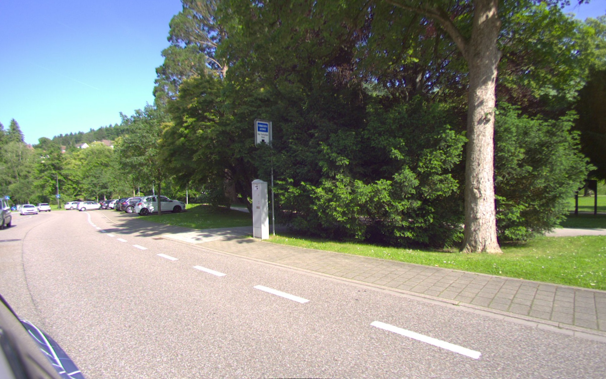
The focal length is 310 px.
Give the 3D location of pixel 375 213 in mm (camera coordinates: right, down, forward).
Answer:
(2096, 673, 8590)

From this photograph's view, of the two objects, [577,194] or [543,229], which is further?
[543,229]

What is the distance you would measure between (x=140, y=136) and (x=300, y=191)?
598 inches

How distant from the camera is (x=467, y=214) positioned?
23.9ft

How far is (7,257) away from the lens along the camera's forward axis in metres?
8.02

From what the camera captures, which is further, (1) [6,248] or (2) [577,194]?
(1) [6,248]

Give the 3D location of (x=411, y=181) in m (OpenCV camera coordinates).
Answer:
(2.62, -0.15, 7.28)

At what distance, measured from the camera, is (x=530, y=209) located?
802cm

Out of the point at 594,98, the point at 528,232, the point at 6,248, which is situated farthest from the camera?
the point at 594,98

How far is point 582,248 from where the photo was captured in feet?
23.3

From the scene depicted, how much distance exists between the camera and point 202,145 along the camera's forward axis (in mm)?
14327

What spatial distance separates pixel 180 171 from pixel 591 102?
965 inches

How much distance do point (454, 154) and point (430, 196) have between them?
1769 millimetres

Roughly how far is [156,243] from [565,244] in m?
11.3

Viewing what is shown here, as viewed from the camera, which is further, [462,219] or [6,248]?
[6,248]

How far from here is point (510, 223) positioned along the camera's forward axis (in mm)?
8032

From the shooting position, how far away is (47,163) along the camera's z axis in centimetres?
6571

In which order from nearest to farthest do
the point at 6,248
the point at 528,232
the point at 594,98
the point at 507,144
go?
1. the point at 507,144
2. the point at 528,232
3. the point at 6,248
4. the point at 594,98

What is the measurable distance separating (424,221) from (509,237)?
2.11 meters

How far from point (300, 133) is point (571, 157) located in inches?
265

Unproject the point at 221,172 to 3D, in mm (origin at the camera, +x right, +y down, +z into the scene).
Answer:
(-5092, -994, 20818)

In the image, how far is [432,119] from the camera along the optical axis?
7.29 metres

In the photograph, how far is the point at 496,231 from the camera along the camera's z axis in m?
6.95
